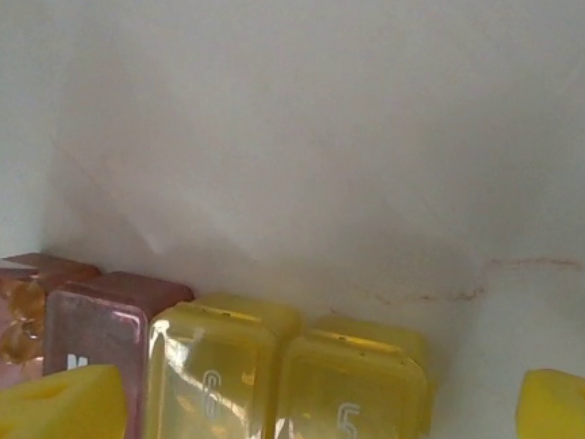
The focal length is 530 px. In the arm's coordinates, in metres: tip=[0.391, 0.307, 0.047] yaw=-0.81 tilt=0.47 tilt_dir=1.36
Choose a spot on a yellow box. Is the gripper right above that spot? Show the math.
Yellow box: at (215, 351)
Going straight down, the gripper lands at: (331, 377)
Offset right in the image ≈ -0.024 m
Offset up in the image ≈ 0.002 m
Image right, in the arm's axes = (cos(yaw), sin(yaw)) = (cos(-0.81), sin(-0.81)) = (0.689, -0.724)
Image up, in the arm's axes = (-sin(yaw), cos(yaw)) = (0.724, 0.689)
Move = offset right * image right + offset up * image up = -0.024 * (0.689, -0.724) + 0.002 * (0.724, 0.689) = (-0.015, 0.019) m
Target = tip + move = (0.391, 0.307) + (-0.015, 0.019) = (0.376, 0.326) m
Length of the move = sqrt((-0.015)^2 + 0.019^2) = 0.024 m
Lined up (within 0.02 m)? 0.024 >= 0.02, so no
